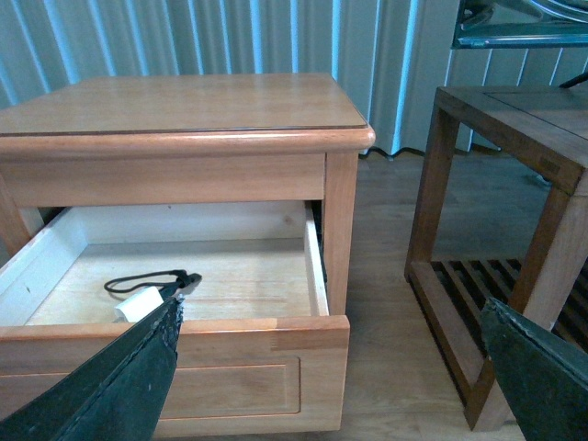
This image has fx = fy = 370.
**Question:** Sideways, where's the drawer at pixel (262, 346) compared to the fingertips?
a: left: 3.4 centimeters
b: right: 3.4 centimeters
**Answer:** a

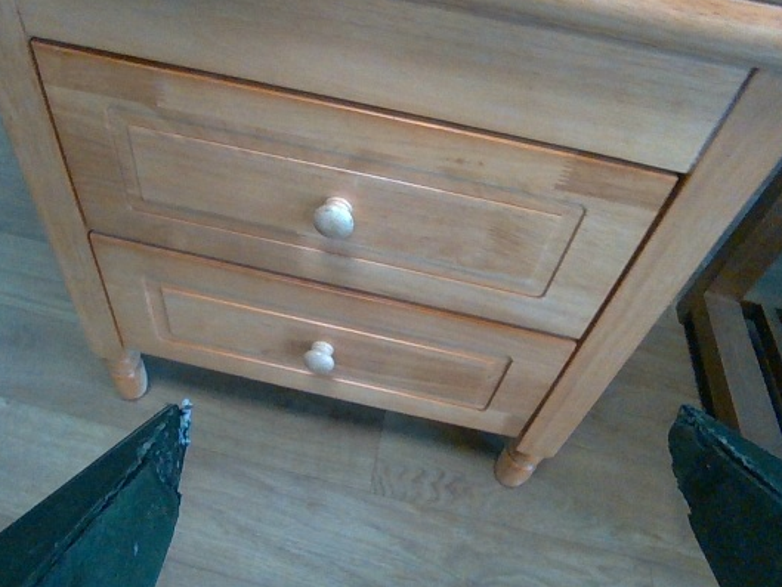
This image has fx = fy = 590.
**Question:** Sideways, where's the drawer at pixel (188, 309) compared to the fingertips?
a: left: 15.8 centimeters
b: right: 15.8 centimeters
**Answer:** a

